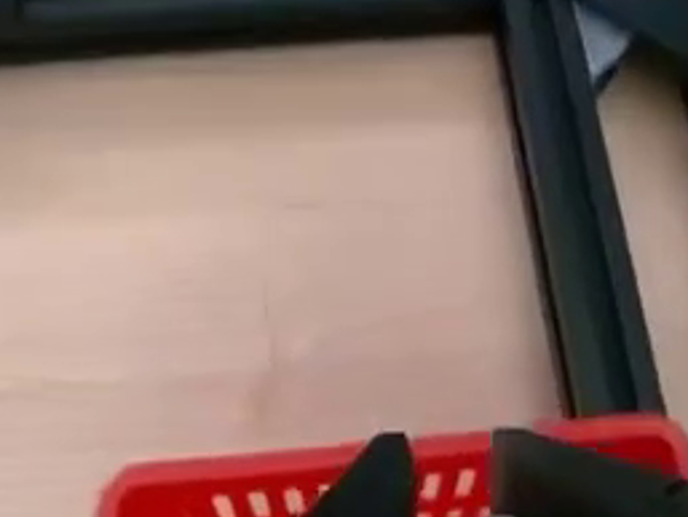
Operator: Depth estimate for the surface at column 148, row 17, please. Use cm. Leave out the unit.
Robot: 26.3
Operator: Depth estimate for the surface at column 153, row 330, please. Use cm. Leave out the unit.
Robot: 23.0
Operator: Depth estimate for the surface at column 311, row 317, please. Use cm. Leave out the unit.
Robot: 23.2
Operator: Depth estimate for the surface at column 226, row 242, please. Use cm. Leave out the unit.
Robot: 24.1
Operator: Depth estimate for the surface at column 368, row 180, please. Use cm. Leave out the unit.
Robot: 25.0
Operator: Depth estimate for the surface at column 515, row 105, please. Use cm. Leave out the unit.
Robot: 25.6
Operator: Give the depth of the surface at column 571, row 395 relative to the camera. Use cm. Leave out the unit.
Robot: 21.6
